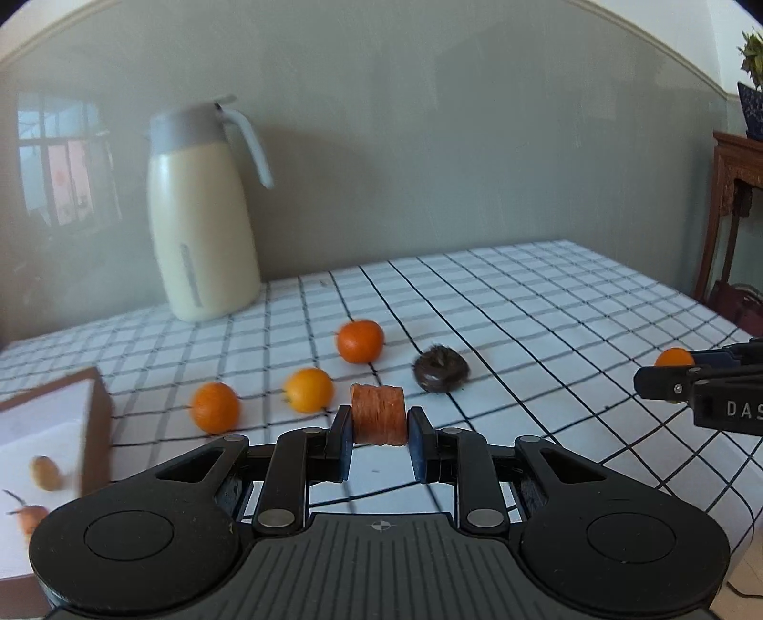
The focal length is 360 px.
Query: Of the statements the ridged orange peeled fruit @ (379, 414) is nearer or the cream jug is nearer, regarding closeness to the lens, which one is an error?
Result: The cream jug is nearer
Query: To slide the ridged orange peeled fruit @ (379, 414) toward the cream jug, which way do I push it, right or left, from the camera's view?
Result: Left
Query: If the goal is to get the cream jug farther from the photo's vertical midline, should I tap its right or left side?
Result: Right
